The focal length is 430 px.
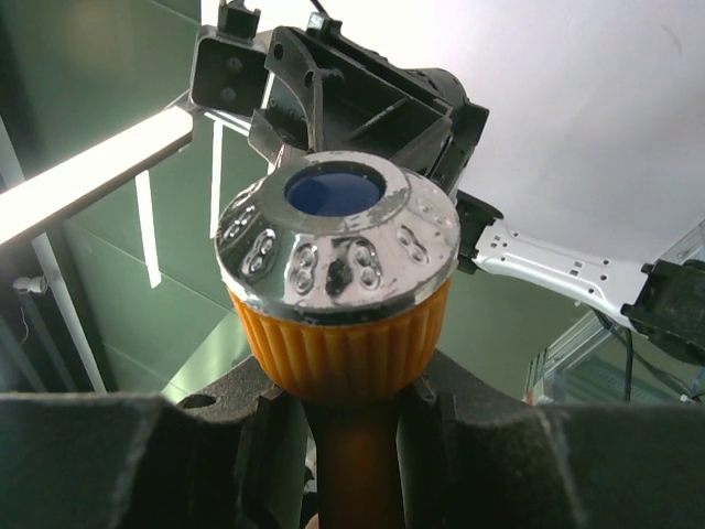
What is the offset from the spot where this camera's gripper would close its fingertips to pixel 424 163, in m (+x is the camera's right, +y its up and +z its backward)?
(0.031, 0.060, -0.034)

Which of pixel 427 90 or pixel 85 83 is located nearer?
pixel 427 90

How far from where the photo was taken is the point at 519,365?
1081 millimetres

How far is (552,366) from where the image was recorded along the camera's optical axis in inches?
36.28

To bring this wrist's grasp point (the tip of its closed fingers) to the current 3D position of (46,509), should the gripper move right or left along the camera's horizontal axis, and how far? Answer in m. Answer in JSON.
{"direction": "left", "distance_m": 0.019}

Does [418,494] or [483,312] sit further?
[483,312]

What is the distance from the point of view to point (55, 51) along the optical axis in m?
1.160

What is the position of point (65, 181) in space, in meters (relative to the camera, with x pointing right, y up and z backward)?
(-0.410, 0.117, -0.602)

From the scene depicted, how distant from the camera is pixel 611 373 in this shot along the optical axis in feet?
3.004

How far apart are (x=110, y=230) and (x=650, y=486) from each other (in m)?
1.864

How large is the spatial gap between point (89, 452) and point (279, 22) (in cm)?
80.5

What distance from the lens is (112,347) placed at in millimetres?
2326

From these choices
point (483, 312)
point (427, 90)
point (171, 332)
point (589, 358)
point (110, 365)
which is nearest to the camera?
point (427, 90)

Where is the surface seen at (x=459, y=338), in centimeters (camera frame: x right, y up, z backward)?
(26.8, -19.2, -111.1)

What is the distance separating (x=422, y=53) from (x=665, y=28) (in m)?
0.318

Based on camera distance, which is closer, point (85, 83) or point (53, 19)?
point (53, 19)

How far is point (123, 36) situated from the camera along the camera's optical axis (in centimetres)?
104.1

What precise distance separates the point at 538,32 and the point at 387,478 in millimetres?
672

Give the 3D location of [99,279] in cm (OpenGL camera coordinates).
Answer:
(-114.2, -6.7, -190.3)

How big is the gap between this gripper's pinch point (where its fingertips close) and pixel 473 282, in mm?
862

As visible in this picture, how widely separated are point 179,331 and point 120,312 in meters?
0.350

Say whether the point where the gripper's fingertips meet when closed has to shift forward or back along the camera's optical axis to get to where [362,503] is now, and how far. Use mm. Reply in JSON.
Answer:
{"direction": "back", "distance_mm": 58}

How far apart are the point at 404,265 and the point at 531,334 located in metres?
1.035

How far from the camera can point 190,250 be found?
4.901 feet

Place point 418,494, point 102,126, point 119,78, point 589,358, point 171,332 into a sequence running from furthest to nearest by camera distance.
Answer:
1. point 171,332
2. point 102,126
3. point 119,78
4. point 589,358
5. point 418,494

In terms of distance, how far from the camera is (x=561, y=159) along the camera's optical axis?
689mm

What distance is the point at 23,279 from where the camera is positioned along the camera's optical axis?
188.0 cm
